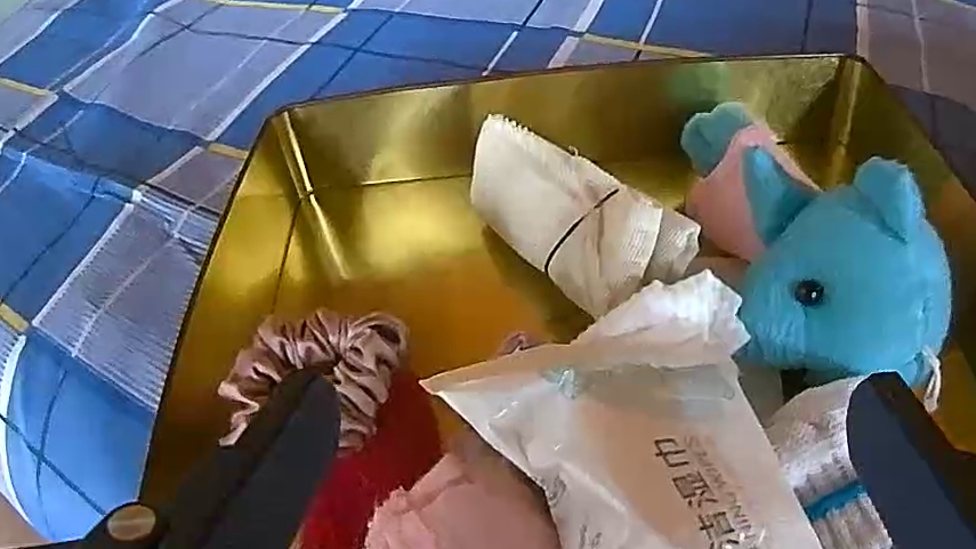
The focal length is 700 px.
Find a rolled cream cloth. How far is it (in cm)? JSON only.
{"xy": [587, 211], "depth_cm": 25.1}
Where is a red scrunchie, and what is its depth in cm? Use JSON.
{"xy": [359, 537], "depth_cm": 16.2}
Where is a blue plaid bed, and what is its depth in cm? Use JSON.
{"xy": [324, 23], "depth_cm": 46.6}
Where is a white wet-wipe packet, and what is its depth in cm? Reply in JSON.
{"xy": [690, 548], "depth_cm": 12.7}
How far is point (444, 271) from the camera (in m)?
0.29
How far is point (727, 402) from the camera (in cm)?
16.5
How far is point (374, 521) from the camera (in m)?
0.15
